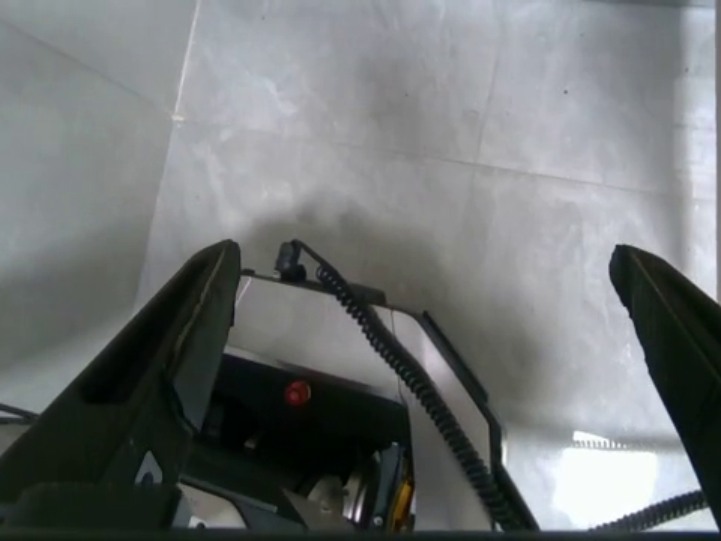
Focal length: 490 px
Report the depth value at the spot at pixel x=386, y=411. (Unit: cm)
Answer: 51.3 cm
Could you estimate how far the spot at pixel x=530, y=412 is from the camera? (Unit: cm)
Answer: 70.6 cm
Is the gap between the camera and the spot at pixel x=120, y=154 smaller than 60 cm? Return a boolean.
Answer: false
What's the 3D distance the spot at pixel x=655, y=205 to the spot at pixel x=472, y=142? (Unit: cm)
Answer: 27.9 cm
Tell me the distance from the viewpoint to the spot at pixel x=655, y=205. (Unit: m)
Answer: 0.663 m
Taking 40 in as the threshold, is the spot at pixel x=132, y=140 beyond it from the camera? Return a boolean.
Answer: false
